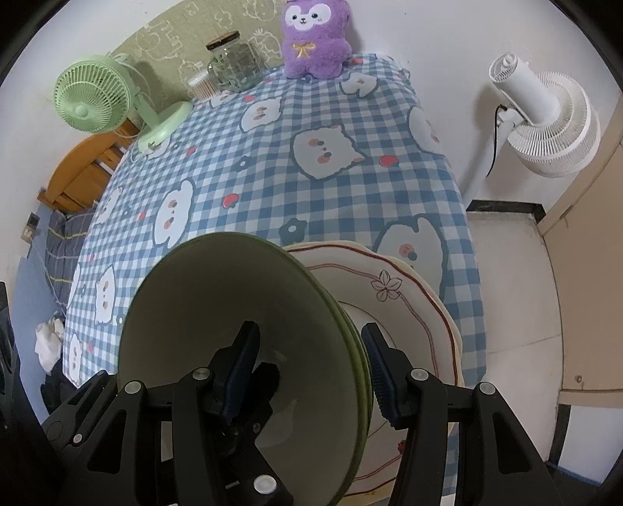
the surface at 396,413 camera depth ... 63 mm
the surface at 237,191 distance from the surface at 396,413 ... 282 mm
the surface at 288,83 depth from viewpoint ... 360 mm
